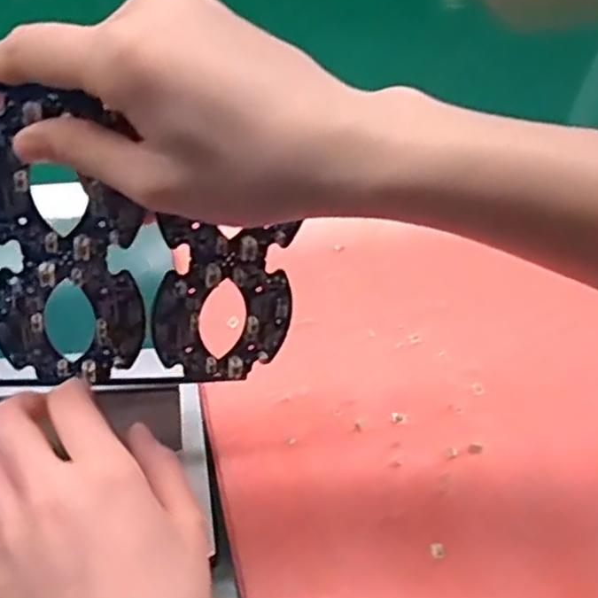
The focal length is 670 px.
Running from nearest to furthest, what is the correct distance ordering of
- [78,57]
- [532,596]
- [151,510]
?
[78,57], [151,510], [532,596]

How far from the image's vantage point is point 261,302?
319 millimetres

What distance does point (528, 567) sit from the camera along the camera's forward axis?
13.86 inches

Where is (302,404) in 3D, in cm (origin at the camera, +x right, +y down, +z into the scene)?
(0.2, 6.5, 40.1)

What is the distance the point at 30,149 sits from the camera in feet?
0.805

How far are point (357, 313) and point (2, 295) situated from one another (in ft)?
0.792

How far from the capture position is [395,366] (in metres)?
0.432

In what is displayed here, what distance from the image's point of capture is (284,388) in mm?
405

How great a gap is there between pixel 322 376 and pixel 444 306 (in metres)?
0.113

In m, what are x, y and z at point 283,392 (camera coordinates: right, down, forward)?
(-0.010, 0.058, 0.404)

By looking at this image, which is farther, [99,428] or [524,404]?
[524,404]

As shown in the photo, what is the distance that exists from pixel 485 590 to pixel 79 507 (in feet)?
0.721

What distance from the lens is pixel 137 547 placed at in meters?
0.237

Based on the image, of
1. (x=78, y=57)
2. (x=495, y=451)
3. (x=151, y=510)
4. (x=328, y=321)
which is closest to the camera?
(x=78, y=57)

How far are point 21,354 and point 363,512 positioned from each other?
19.6 cm

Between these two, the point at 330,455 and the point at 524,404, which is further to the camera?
the point at 524,404

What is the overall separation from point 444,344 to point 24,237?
10.94 inches

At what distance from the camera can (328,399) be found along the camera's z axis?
16.05 inches

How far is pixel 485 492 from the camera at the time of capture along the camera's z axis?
1.235 ft

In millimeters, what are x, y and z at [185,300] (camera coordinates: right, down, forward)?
(-53, 2, 307)

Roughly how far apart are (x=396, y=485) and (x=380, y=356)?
0.094m

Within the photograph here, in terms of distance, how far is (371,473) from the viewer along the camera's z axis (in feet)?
1.230

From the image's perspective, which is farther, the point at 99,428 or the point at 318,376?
the point at 318,376
